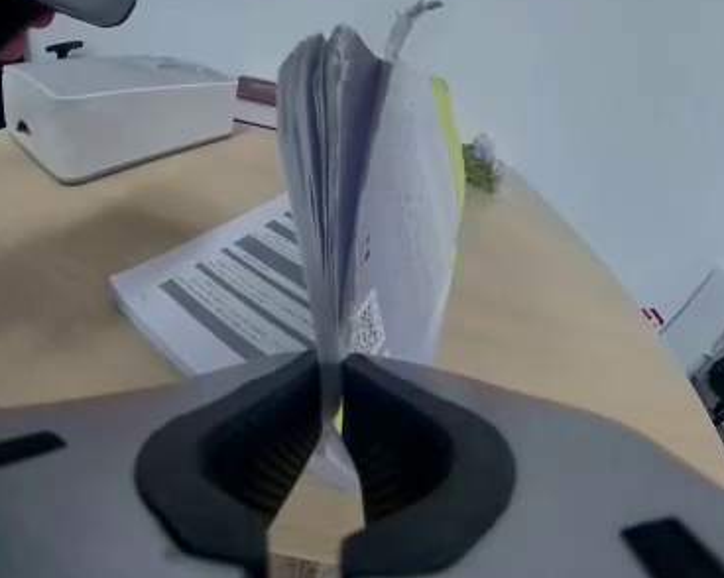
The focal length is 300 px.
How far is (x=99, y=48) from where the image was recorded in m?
0.659

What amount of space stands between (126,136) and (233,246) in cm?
17.7

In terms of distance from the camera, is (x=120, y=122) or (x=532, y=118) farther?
(x=532, y=118)

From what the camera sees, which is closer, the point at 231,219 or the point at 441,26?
the point at 231,219

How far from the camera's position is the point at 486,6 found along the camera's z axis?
0.603m

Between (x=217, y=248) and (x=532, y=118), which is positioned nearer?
(x=217, y=248)

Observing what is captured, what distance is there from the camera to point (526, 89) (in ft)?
2.520

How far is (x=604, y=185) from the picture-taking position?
3.190 feet

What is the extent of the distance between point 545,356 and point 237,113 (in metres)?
0.550

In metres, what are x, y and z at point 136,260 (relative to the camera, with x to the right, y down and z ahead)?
(-0.163, -0.013, 0.183)

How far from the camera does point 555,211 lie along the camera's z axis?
70.7 cm

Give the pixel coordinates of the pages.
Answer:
(372,187)

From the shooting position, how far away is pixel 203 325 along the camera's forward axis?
0.162m

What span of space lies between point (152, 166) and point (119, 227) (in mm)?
113

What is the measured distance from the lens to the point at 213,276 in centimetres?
18.9

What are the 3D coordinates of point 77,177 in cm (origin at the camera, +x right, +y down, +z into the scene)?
(-26.6, -8.8, 19.4)

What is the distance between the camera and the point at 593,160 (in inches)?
35.79

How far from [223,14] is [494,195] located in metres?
0.997
